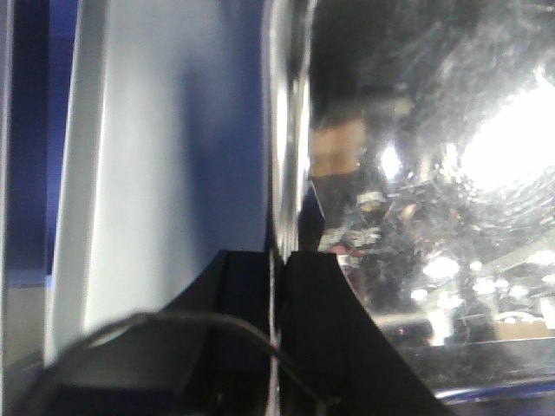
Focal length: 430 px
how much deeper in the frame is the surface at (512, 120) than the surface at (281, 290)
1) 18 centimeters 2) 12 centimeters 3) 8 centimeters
3
